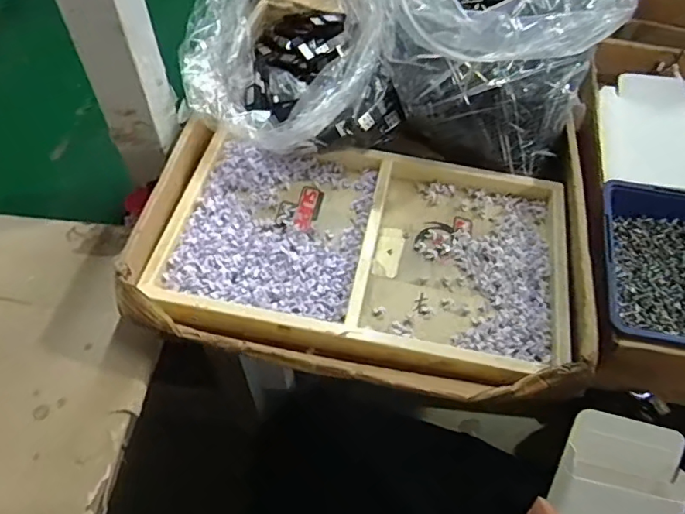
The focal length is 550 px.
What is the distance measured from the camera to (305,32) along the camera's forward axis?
0.60m

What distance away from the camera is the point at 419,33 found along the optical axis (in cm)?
40.9

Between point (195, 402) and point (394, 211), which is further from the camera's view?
point (195, 402)

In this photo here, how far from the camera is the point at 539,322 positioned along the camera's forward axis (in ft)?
1.38

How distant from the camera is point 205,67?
483 millimetres

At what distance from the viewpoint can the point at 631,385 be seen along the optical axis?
15.84 inches

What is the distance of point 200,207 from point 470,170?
0.802 feet

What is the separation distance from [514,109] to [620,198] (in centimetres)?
11.6

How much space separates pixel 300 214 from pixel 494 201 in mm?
178

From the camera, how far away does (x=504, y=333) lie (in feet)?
1.37

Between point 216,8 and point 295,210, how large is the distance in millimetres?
193

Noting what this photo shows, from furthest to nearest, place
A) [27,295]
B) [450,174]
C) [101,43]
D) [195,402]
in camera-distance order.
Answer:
[195,402] > [450,174] > [27,295] > [101,43]

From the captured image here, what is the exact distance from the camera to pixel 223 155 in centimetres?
50.9

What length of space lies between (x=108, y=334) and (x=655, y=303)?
42.2cm

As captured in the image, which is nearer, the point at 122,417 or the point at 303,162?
the point at 122,417

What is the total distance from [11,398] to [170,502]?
0.32m

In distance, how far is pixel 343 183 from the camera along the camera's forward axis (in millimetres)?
509

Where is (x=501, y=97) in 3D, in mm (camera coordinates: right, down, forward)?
(136, -136, 463)

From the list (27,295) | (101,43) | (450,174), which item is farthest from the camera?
(450,174)

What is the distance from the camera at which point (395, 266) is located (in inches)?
18.00

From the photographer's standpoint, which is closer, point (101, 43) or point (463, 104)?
point (101, 43)

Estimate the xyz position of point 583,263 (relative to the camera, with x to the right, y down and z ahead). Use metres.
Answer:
(0.186, 0.005, 0.414)

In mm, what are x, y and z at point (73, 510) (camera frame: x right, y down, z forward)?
(-172, 162, 358)
